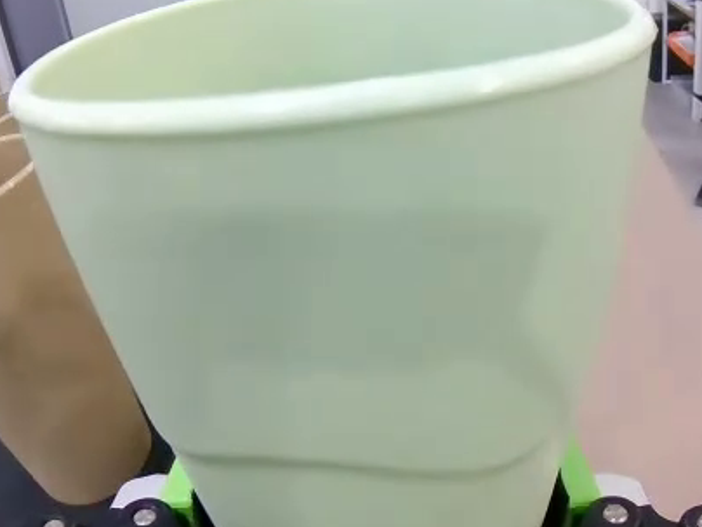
[request] What depth does the camera see the surface at (112, 13) at?
[reply] ~380.0 centimeters
[request] What depth does the camera see the surface at (426, 2) at?
[reply] ~10.0 centimeters
[request] What depth does the camera see the surface at (530, 306) at?
[reply] ~6.3 centimeters
[request] What depth does the camera see the surface at (294, 58) at?
[reply] ~11.0 centimeters
[request] What depth does the camera see the surface at (110, 160) at?
[reply] ~5.3 centimeters
[request] What depth does the camera see the surface at (532, 268) at?
[reply] ~6.0 centimeters
[request] How far does the surface at (75, 73) lie from the point of view of this shot?
[reply] ~8.5 centimeters
[request] What's the 3D distance the surface at (112, 13) to the surface at (110, 160)?
[reply] ~439.5 centimeters
